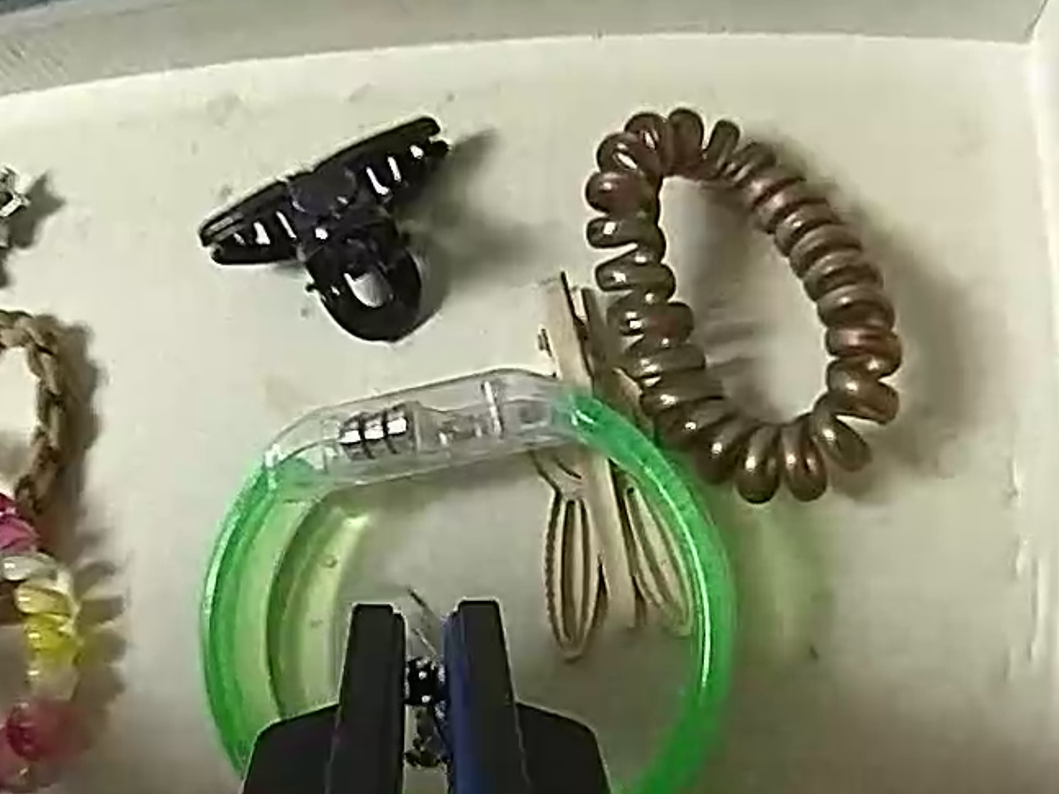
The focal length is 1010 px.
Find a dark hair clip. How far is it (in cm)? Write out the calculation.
Pixel: (326, 216)
Edges: (312, 168), (395, 339)
Span in pixels = √((395 − 312)² + (339 − 168)²) = 190 px
Real span ≈ 3.0 cm
Depth = focal length × real span / span in pixels = 1010 × 3.0 / 190 = 15.9 cm
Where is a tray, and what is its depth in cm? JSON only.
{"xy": [963, 637], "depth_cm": 12.3}
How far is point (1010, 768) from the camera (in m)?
0.116
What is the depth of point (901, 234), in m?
0.141
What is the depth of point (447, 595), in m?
0.148
